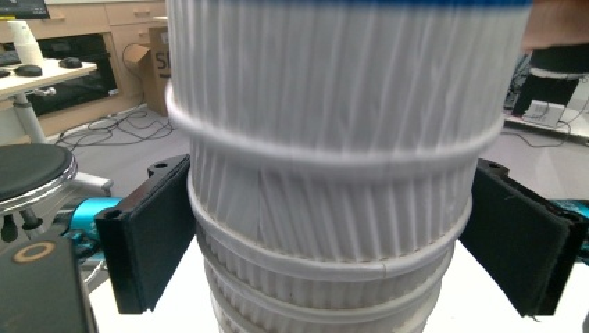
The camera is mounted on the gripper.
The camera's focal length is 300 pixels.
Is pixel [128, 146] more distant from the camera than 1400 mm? yes
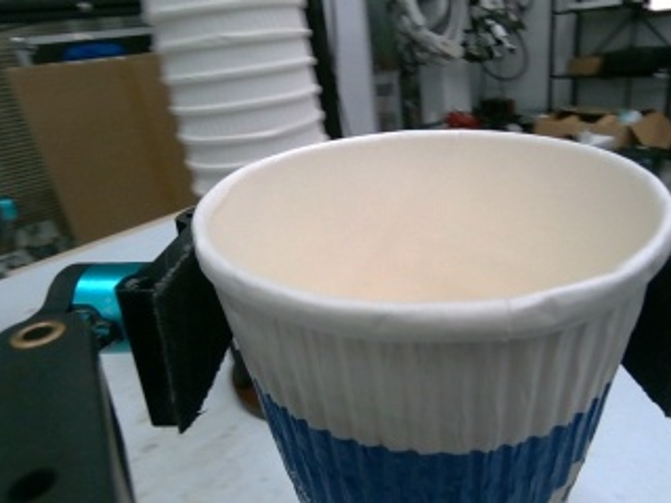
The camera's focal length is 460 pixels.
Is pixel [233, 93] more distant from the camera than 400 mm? no
